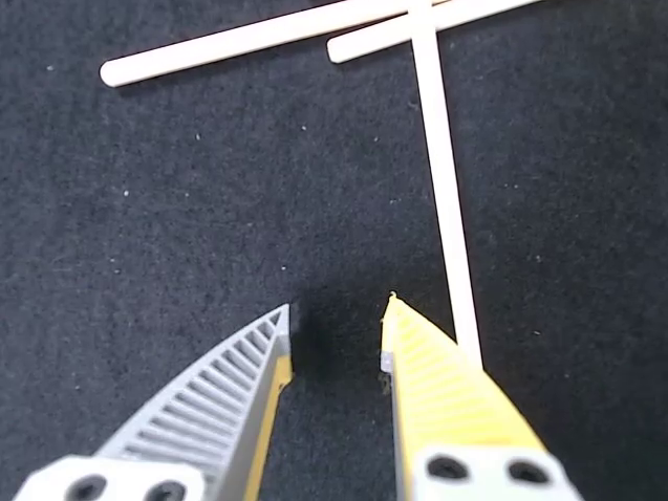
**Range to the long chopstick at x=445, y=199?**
4.7 inches

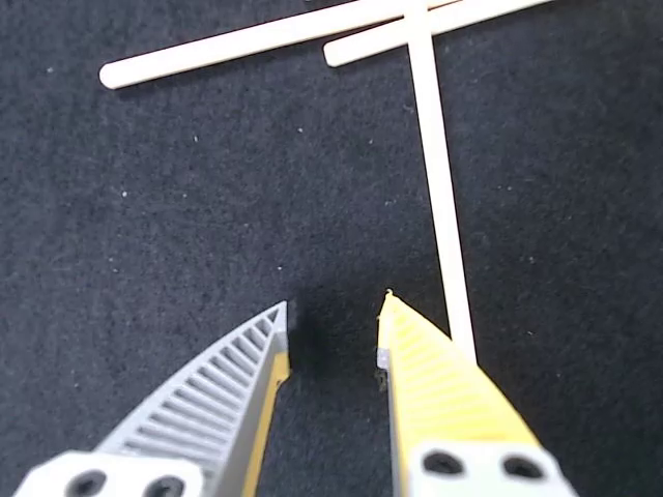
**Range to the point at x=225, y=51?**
4.7 inches

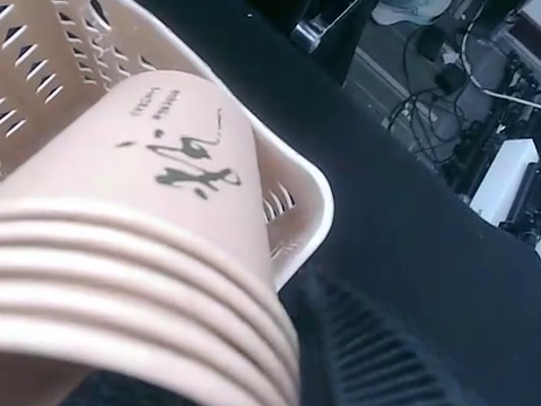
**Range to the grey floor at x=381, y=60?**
37.3 inches

